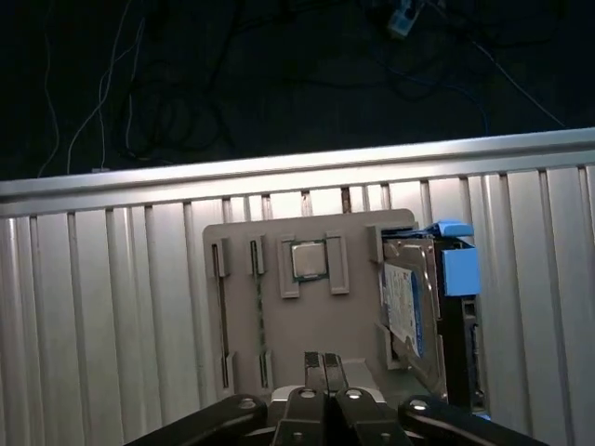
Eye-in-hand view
How far off is the beige fixture tray at pixel (307, 325) from whoever took this picture? Round it.
36cm
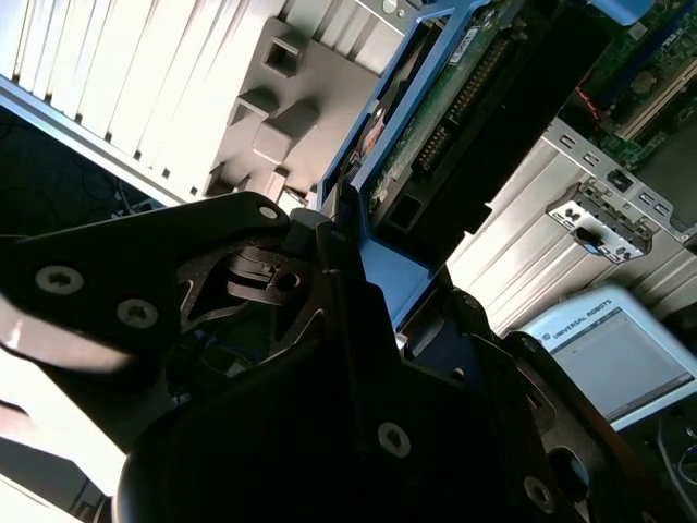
How far off is the disk at pixel (457, 109) from whoever took this picture? Round it.
12cm
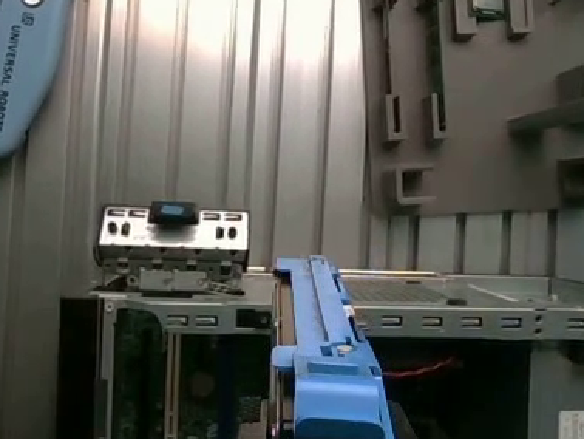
How far off is the grey fixture plate at pixel (476, 119) from whoever took this picture? Round it.
50cm
